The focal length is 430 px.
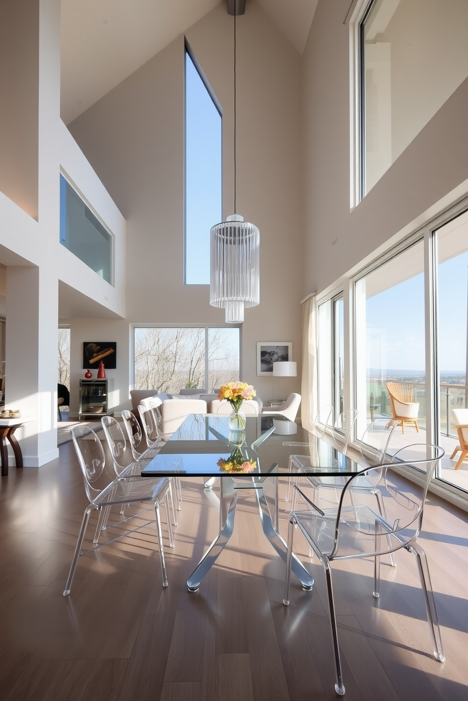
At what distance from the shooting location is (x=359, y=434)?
5680 millimetres

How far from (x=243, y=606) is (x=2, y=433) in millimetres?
3482

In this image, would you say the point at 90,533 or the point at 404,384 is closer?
the point at 90,533

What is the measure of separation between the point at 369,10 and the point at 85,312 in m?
6.71

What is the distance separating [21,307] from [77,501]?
2362 millimetres

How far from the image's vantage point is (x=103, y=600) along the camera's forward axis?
199 centimetres

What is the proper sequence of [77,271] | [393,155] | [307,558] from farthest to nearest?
1. [77,271]
2. [393,155]
3. [307,558]

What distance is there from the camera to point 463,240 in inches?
132

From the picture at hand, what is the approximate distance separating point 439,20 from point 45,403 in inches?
209

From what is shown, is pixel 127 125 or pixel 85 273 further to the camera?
pixel 127 125

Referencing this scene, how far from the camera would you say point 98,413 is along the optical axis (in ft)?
29.8

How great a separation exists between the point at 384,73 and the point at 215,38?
19.9ft

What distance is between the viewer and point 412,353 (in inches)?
169

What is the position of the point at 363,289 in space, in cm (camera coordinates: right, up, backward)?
(173, 83, -574)

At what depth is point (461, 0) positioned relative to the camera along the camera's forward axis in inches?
126

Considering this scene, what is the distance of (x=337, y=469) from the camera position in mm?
1869

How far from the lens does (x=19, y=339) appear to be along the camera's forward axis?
15.6 feet

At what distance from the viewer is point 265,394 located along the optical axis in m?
9.35

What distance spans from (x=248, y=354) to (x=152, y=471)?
7.61m

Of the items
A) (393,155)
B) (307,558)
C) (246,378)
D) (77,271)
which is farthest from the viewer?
(246,378)

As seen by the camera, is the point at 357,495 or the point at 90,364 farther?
the point at 90,364

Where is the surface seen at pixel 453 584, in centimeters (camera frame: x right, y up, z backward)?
(110, -118, -215)

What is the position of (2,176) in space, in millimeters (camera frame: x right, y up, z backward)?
(-2564, 1927, -4734)
